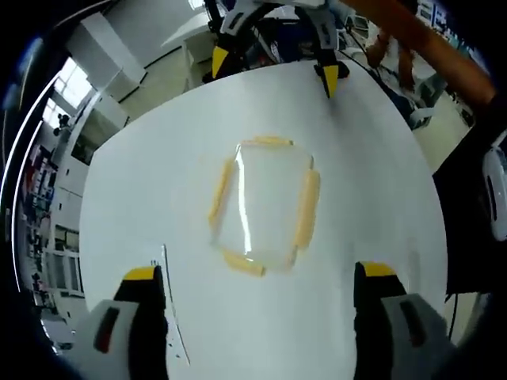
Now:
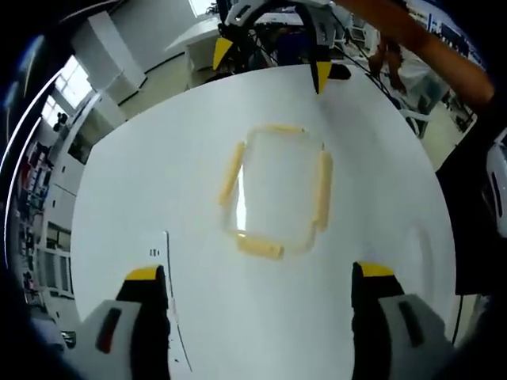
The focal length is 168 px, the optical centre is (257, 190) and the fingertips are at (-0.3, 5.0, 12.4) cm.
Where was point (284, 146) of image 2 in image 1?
[271, 162]
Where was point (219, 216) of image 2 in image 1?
[209, 233]
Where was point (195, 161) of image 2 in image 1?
[187, 175]
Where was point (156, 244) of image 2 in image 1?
[155, 255]
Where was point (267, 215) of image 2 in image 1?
[251, 235]
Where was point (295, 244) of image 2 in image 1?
[276, 263]
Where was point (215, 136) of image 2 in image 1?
[205, 149]
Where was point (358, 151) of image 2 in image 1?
[349, 165]
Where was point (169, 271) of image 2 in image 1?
[168, 280]
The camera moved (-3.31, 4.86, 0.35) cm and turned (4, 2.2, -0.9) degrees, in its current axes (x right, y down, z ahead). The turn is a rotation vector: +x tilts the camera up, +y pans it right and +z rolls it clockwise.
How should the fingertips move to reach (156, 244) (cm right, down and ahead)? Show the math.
Same point in image 1: (155, 255)
Lens distortion: too large to triangulate
Depth by eye ≈ 25.2 cm
Right of the camera ≈ -18.4 cm
Down from the camera ≈ 9.8 cm
Offset = (right, down, depth) - fingertips = (-18.4, 9.8, 25.2) - (-0.3, 5.0, 12.4) = (-18.1, 4.8, 12.8) cm
Would the fingertips close on that exact spot? no
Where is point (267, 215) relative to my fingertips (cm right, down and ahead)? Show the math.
Same point in image 1: (251, 235)
Lens distortion: small
Without the rotation = (251, 235) rotated by (-4, -2.2, 0.9) degrees = (244, 248)
Shift in y = 248 - 215 = 33 px
Pixels from centre = 248 - 190 = 58 px
Depth = (focal length * move down - pixels from centre * move ahead) / shift = (168 * 4.86 - 58 * 0.35) / 33 = (816.48 - 20.3) / 33 = 796.18 / 33 = 24.1 cm
Right of the camera = (x - centre x) * depth / focal length = (267 - 257) * 24.1 / 168 = 1.4 cm
Down from the camera = (y - centre y) * depth / focal length = (215 - 190) * 24.1 / 168 = 3.6 cm
Offset = (right, down, depth) - fingertips = (1.4, 3.6, 24.1) - (-0.3, 5.0, 12.4) = (1.7, -1.4, 11.7) cm
Would the fingertips close on that exact spot? no
